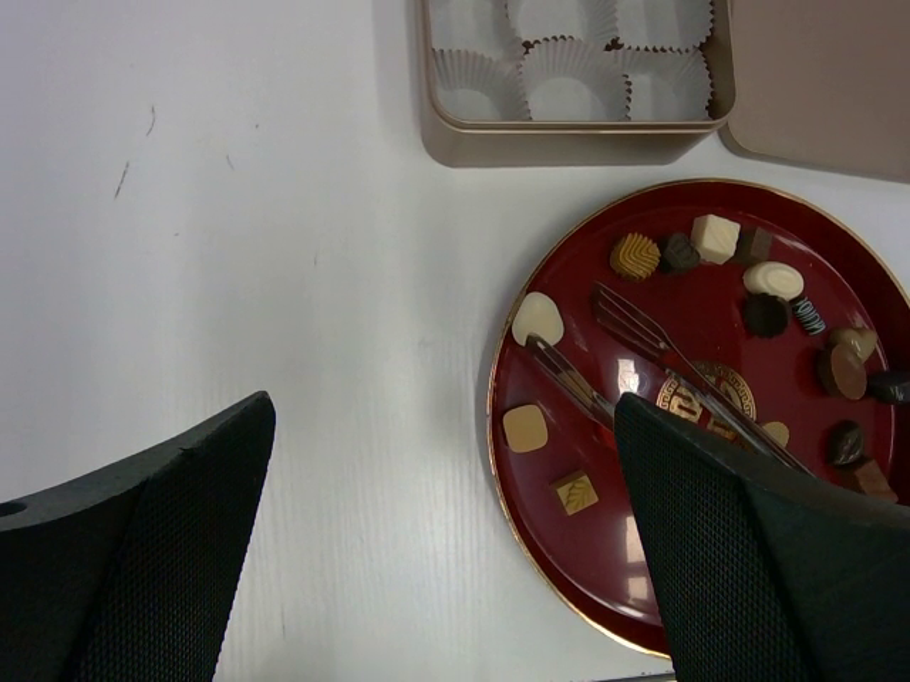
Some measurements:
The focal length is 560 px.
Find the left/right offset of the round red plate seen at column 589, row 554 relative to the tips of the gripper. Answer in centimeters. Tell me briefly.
8.7 cm to the right or so.
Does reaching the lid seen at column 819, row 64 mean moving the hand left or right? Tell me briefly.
Should be right.
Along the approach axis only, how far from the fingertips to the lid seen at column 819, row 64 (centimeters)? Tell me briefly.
Roughly 32.1 cm ahead of the tips.
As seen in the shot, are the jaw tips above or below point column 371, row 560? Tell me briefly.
In the shot, the jaw tips are above point column 371, row 560.
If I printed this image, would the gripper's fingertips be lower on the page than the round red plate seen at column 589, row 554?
No.
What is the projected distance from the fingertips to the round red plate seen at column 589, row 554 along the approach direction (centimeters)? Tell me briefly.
The round red plate seen at column 589, row 554: 3.9 cm.
